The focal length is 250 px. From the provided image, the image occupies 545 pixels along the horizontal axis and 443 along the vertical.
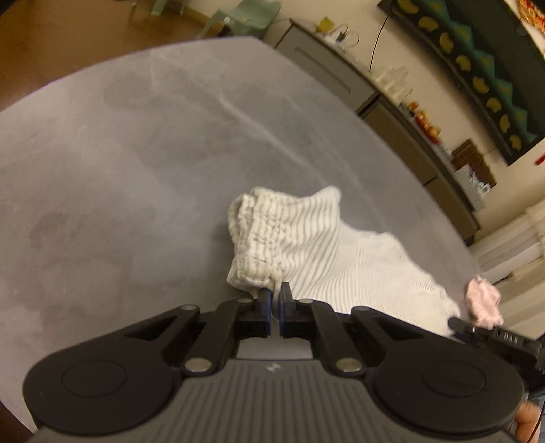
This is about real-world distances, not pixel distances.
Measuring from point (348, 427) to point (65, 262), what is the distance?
147 millimetres

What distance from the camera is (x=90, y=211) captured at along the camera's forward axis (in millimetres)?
125

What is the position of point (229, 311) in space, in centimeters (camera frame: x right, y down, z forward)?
(-1.7, 3.0, 9.1)

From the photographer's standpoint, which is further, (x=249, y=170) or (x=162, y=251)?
(x=249, y=170)

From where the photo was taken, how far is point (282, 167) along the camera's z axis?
0.251 meters

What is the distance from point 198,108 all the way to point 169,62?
98 mm

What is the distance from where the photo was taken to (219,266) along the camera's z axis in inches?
6.35

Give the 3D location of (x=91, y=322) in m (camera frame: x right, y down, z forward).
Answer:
(-0.095, 0.047, 0.100)

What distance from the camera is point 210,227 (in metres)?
0.171

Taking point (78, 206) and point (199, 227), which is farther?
point (199, 227)

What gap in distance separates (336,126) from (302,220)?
28.6 centimetres

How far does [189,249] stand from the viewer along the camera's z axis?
0.155 m

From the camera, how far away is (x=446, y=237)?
1.591 ft

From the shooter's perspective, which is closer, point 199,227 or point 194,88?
point 199,227

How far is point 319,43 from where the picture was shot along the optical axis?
103.5cm

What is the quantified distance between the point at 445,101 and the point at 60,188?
1.844 m

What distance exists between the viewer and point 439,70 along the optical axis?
42.90 inches

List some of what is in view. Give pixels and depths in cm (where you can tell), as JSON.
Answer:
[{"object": "grey mottled tabletop", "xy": [119, 170], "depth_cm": 14.8}, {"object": "gathered elastic band", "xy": [306, 245]}]
